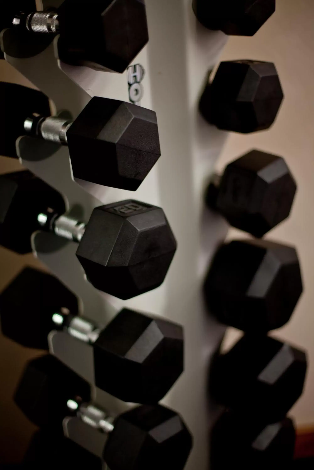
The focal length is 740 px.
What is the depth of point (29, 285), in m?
1.053
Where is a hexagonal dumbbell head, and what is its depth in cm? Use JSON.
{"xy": [127, 248], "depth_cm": 82.5}
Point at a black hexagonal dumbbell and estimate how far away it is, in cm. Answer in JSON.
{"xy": [259, 377], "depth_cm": 103.3}
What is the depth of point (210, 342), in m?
1.110
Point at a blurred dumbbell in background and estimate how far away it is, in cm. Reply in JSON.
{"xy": [253, 192], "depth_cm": 95.9}
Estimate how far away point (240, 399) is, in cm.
106.3
